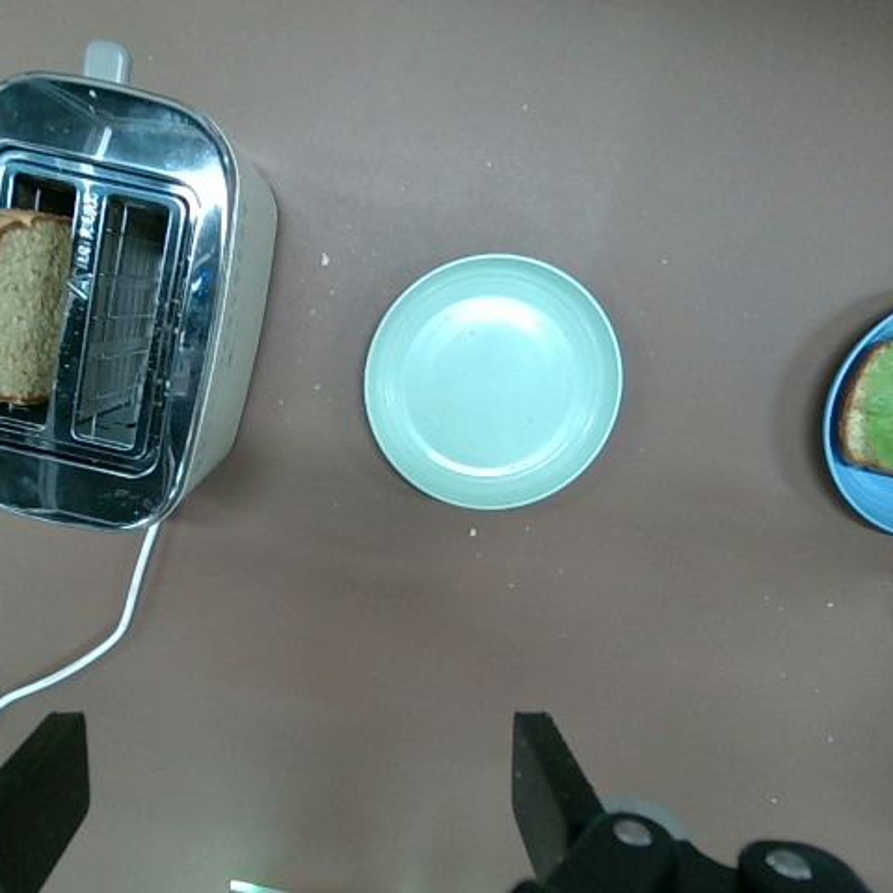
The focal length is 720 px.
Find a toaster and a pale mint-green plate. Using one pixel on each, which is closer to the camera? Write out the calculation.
Toaster: at (170, 209), depth ≈ 38.5 cm
Pale mint-green plate: at (493, 386), depth ≈ 57.4 cm
Comparison: 38.5 < 57.4
Closer: toaster
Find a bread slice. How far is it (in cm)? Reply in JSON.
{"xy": [10, 268], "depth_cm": 37.2}
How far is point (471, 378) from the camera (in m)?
0.573
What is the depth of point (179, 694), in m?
0.647
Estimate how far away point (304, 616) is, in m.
0.627
